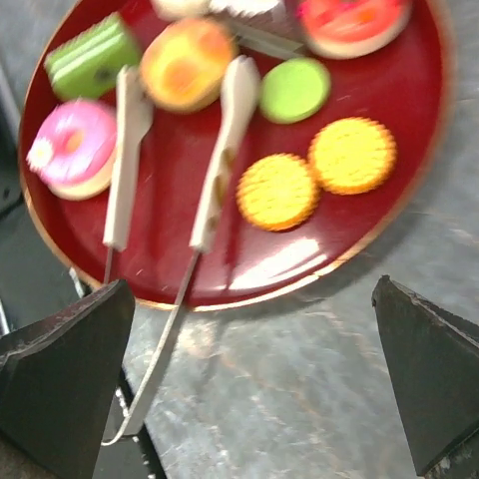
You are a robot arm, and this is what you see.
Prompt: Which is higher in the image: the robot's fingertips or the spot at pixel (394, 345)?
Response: In the image, the robot's fingertips appear higher than the spot at pixel (394, 345).

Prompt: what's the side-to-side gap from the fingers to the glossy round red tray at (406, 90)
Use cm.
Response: Best guess: 10 centimetres right.

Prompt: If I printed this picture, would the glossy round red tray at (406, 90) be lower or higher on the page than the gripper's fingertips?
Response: The glossy round red tray at (406, 90) is higher in the picture.

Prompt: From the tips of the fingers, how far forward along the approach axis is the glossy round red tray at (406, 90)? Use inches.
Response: The glossy round red tray at (406, 90) is 6 inches ahead.

